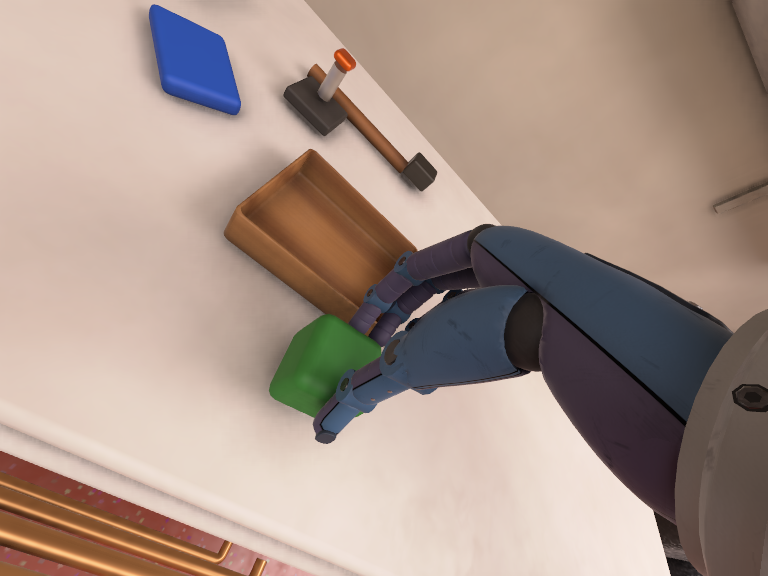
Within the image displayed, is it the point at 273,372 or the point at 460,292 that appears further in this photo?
the point at 273,372

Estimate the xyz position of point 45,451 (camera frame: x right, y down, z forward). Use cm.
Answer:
(-18.8, 9.1, 16.7)

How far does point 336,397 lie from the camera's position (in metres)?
0.150

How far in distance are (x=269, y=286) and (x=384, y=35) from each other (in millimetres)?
919

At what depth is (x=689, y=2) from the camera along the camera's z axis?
2.107ft

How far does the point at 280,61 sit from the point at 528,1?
2.304 ft

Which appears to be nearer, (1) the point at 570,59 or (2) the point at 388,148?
(2) the point at 388,148

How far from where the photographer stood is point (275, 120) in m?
0.320

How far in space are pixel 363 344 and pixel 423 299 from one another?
49 mm

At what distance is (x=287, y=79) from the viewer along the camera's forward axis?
363mm

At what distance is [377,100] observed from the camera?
1.635 ft

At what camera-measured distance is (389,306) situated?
0.194 metres

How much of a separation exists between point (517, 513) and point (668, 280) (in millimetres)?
1191

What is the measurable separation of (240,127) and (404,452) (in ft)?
1.088

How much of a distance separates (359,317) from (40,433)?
0.160 meters

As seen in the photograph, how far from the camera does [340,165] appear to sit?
0.361 meters

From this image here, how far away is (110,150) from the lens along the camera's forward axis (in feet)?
0.667

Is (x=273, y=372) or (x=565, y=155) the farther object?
(x=565, y=155)

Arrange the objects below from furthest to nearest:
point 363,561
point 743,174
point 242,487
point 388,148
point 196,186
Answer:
point 743,174 > point 388,148 > point 196,186 > point 363,561 > point 242,487

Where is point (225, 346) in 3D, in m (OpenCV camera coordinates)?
(-0.105, 0.039, 0.200)

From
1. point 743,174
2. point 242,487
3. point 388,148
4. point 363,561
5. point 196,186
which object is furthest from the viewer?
point 743,174

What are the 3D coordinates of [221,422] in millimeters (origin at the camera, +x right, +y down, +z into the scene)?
(-98, 81, 181)

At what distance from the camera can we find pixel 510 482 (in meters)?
0.327
